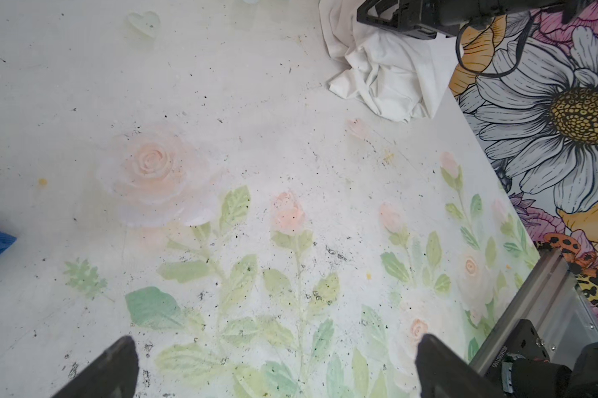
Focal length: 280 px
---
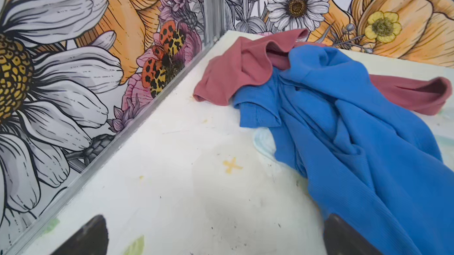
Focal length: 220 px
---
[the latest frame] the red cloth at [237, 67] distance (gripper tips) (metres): 0.26
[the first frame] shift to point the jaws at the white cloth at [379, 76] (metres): right: 0.16 / up: 0.04
